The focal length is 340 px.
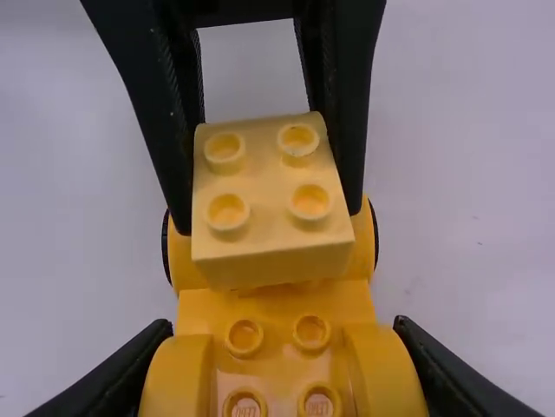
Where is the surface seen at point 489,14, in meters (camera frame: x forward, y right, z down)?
(0.233, 0.146, -0.137)

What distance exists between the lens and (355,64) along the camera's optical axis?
0.228 feet

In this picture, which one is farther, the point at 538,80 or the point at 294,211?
the point at 538,80

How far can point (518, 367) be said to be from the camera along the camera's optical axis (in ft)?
0.32

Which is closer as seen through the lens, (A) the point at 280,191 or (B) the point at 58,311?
(A) the point at 280,191

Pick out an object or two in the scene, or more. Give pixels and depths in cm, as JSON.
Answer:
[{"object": "pale block", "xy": [270, 195], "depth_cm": 7.4}]

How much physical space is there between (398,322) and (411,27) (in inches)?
8.25

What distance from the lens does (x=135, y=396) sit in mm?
57

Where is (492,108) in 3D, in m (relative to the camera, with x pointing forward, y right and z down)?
(0.171, 0.108, -0.053)

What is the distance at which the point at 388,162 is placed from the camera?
14.9cm

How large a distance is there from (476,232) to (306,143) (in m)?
0.09

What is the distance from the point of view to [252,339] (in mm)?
82

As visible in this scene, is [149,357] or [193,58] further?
[193,58]

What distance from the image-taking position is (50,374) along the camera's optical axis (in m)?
0.10

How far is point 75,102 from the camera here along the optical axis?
0.18 meters

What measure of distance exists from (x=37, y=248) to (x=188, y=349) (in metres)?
0.09

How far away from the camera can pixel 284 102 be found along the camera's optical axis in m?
0.17

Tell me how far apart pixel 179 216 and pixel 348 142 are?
41 millimetres
